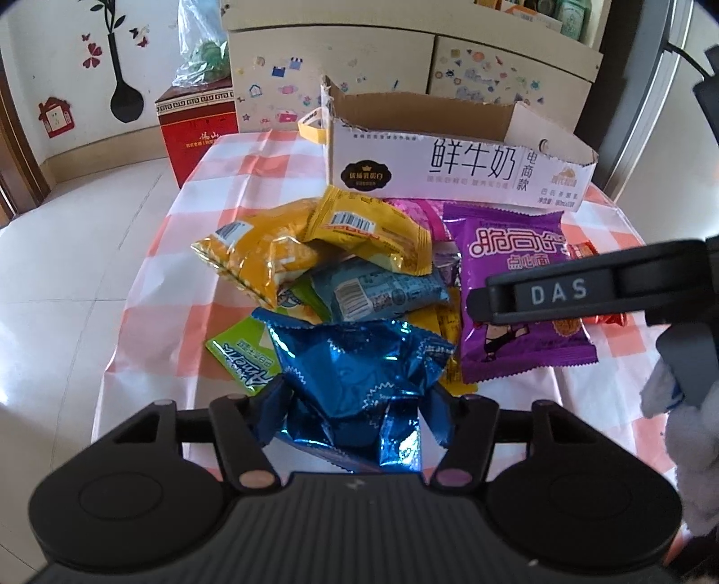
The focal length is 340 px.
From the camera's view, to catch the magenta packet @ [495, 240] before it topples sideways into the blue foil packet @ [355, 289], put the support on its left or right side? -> Left.
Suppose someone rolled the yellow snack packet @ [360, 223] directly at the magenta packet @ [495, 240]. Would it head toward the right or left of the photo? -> Right.
